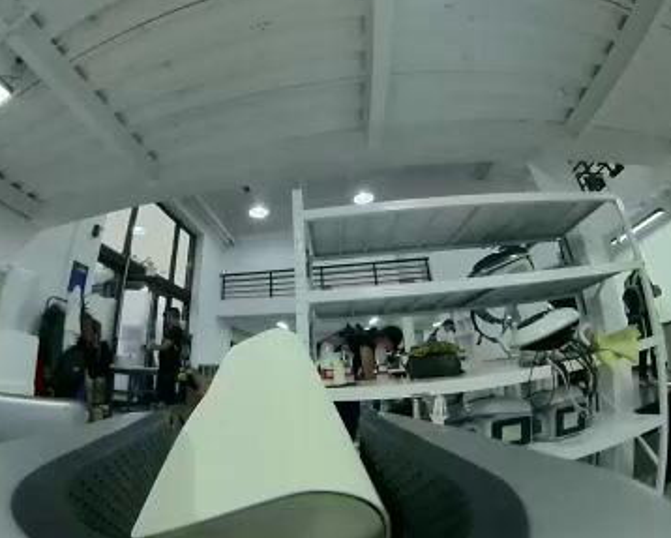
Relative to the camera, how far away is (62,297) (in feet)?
7.922

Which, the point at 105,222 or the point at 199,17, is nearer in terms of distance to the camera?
the point at 199,17

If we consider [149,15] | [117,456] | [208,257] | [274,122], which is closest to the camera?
[117,456]

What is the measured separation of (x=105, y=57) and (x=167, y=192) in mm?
1241

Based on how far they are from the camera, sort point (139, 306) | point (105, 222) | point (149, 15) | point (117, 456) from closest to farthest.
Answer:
point (117, 456) < point (149, 15) < point (105, 222) < point (139, 306)

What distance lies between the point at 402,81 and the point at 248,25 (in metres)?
1.063

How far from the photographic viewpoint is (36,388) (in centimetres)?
171.2

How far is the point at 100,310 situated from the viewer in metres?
3.345

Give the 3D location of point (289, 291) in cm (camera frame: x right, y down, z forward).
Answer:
(-102.3, 51.3, 632.1)

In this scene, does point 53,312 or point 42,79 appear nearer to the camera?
point 42,79

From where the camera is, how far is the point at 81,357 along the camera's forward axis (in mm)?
2191

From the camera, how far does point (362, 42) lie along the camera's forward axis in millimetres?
1469

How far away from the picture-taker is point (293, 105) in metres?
1.839

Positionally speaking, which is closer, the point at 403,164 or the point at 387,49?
the point at 387,49

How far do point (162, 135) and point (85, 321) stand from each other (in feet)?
7.827

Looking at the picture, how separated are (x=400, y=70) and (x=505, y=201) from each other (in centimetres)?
108.1

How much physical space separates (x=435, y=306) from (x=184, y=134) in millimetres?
2183

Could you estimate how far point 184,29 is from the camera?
113.5cm

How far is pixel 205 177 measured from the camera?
208.3 centimetres

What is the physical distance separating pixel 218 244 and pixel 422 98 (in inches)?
224.77

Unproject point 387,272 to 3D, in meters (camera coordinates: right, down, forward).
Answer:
(1.129, 0.081, 6.295)

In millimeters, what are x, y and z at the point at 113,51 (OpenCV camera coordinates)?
(-1229, -1333, 1081)

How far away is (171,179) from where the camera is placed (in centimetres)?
207.0
